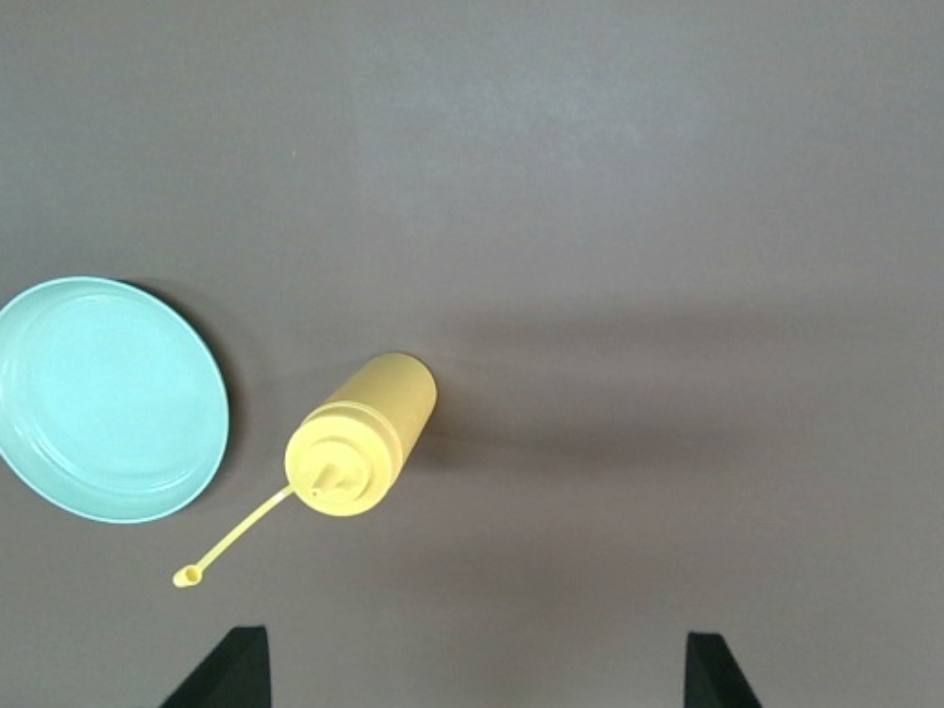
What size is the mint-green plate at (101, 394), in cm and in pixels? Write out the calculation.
True span ≈ 19.7 cm
Opposite edges: (7, 305), (196, 493)
Span in pixels = sqrt((196 - 7)^2 + (493 - 305)^2) = 267 px
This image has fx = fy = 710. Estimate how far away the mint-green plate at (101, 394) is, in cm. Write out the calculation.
Distance from the camera = focal length * true span / span in pixels = 710 * 19.7 / 267 = 52.4 cm
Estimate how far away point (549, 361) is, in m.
0.54
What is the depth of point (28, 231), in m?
0.54
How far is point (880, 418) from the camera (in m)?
0.54
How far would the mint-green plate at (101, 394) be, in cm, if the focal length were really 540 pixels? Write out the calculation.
Distance from the camera = focal length * true span / span in pixels = 540 * 19.7 / 267 = 39.8 cm
